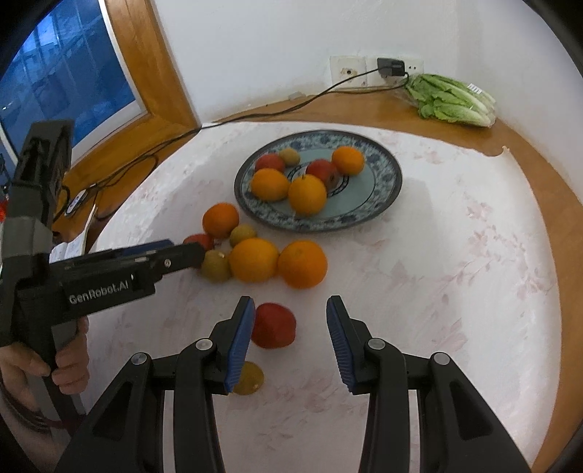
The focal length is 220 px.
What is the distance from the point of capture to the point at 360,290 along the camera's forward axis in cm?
16.0

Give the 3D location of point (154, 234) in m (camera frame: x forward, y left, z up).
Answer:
(0.236, 0.167, 0.013)

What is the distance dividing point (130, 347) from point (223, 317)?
0.11m

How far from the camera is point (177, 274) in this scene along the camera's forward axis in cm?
19.6

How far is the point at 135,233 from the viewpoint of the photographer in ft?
0.81

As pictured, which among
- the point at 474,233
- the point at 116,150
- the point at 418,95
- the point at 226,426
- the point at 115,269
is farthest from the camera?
the point at 116,150

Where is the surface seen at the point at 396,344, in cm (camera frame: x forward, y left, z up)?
(13.1, -7.2, -6.8)

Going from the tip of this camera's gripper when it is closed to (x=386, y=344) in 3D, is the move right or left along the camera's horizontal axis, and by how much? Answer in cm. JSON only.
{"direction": "right", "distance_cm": 3.6}

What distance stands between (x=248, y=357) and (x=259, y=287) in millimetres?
56

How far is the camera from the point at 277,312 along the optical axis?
0.14 metres

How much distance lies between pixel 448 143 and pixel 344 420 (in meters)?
0.38

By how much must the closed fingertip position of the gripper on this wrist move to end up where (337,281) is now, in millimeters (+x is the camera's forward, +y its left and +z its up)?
(38, -33, 9)

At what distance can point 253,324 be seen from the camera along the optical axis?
0.11 metres

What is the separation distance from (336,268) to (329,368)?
77 mm

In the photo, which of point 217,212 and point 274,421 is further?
point 217,212

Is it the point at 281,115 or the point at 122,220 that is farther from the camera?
the point at 281,115

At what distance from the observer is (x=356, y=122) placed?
1.069 ft

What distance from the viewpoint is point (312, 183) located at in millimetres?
180

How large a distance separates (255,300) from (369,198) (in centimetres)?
13.8

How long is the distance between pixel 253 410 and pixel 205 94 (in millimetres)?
550

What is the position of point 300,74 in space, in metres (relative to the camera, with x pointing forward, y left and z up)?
(0.401, -0.019, 0.385)

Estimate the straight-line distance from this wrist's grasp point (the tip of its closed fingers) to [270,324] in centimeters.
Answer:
1.9

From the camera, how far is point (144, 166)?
0.39 meters

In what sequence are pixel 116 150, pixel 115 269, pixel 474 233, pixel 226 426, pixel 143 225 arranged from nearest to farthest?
1. pixel 115 269
2. pixel 226 426
3. pixel 474 233
4. pixel 143 225
5. pixel 116 150

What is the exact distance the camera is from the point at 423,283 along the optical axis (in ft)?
0.49

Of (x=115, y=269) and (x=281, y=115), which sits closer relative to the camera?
(x=115, y=269)

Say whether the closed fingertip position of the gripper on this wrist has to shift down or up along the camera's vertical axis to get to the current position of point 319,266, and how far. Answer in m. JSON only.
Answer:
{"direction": "up", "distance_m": 0.022}
